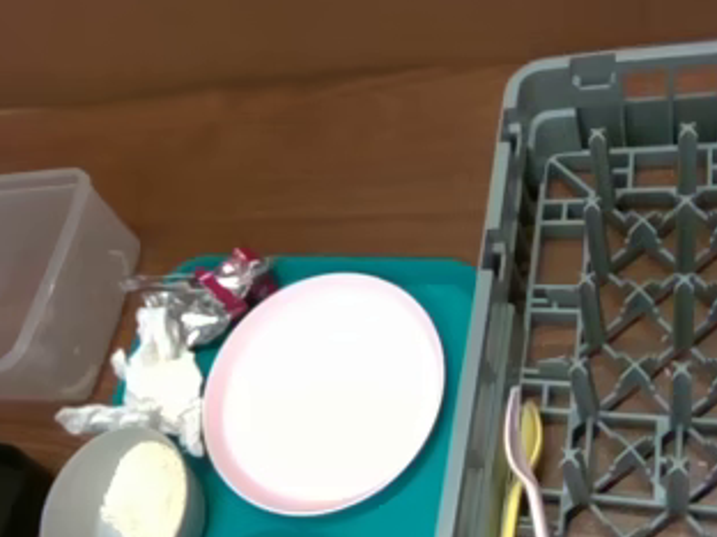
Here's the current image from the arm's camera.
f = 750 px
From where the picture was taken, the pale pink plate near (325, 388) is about 0.550 metres away.
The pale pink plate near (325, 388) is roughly 0.186 metres across.
